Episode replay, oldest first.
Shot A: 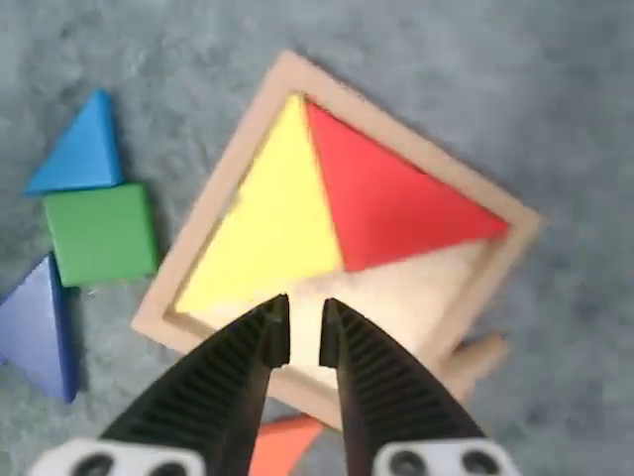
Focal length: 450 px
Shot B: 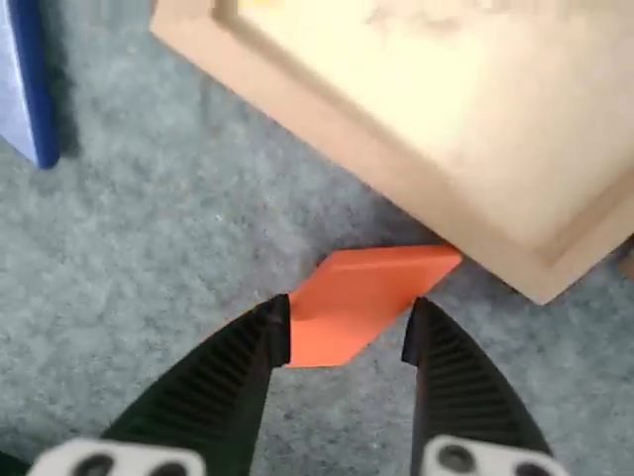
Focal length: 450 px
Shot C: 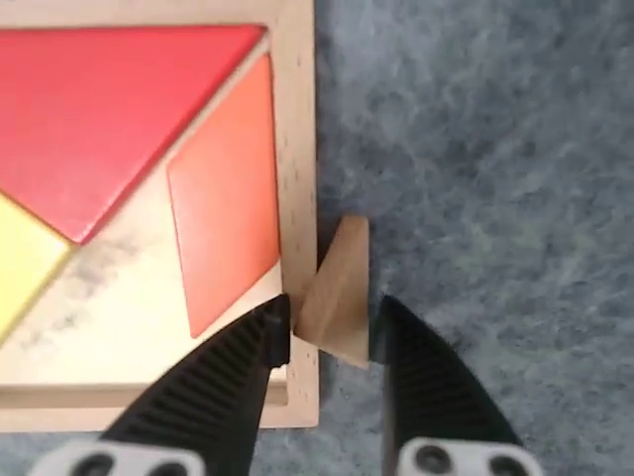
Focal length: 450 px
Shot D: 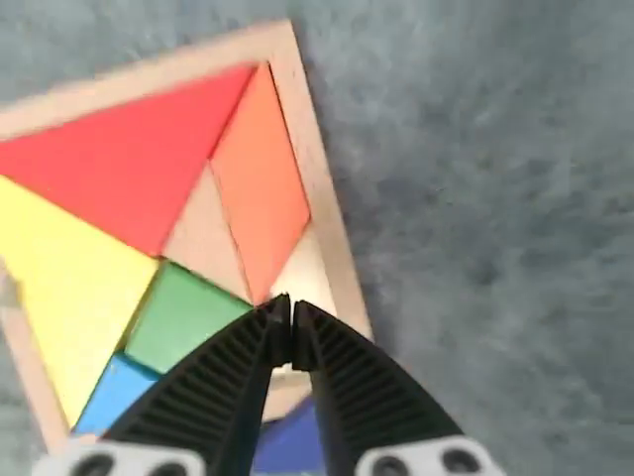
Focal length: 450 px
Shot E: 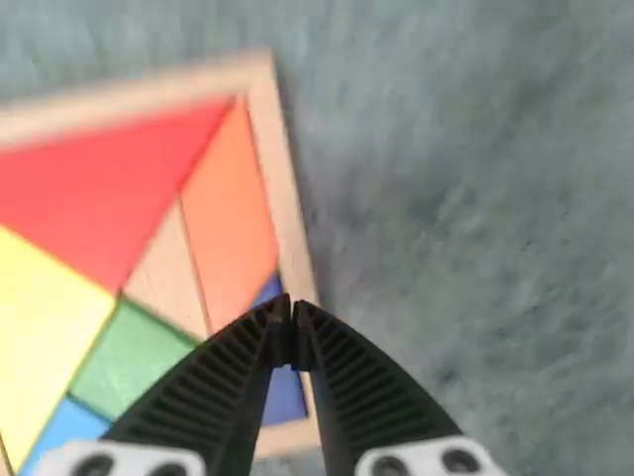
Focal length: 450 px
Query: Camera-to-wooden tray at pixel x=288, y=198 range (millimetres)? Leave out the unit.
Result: 137
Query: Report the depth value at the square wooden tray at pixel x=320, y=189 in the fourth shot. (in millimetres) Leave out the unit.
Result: 141
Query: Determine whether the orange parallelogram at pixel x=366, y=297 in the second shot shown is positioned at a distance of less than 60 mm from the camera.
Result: Nope.
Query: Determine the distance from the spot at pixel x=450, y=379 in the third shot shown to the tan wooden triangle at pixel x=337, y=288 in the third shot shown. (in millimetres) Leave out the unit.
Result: 34
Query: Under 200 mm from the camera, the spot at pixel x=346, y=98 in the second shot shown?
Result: Yep.
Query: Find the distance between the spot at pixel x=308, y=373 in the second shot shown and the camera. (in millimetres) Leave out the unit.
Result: 148
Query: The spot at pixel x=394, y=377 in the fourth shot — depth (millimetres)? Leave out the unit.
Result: 97
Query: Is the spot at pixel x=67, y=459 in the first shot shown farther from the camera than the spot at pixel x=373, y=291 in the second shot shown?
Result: Nope.
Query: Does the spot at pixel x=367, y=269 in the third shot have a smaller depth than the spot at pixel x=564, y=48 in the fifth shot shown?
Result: Yep.
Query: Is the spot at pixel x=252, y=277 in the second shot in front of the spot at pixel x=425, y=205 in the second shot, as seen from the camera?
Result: Nope.
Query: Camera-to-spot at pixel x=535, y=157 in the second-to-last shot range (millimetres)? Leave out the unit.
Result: 142
